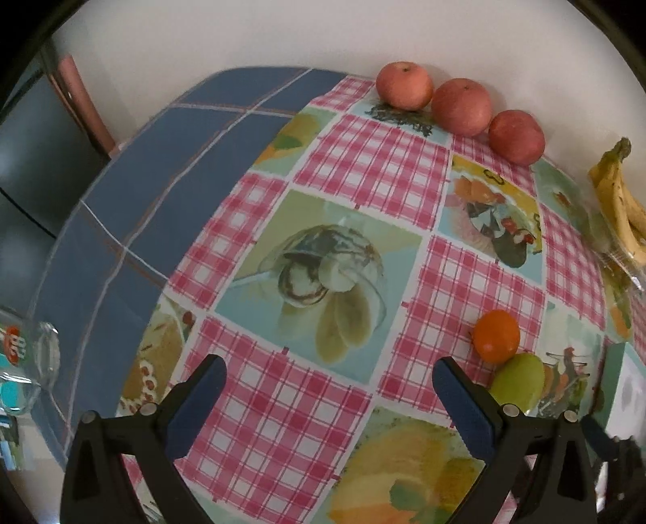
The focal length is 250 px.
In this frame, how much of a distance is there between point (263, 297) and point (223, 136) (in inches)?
8.30

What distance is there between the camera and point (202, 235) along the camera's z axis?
7.35 inches

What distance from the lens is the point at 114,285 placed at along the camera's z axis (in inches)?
6.78

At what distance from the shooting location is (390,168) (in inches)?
8.00

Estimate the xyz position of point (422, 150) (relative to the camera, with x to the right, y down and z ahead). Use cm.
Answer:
(9.8, -13.5, 21.4)

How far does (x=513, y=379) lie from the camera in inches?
4.50

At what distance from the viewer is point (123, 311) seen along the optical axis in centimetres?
16.3

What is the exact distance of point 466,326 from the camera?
157mm

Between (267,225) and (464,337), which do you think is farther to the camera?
(267,225)

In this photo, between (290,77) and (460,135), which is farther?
(290,77)

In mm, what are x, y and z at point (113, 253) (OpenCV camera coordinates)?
(-219, -31, 184)

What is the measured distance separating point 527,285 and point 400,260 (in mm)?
122

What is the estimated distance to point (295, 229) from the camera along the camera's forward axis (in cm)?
18.5

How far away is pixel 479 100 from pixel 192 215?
1.076 ft

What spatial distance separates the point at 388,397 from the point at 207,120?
0.373 meters

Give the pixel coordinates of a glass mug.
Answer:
[24,363]

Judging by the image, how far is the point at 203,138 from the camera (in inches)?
9.40

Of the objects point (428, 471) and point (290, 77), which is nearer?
point (428, 471)
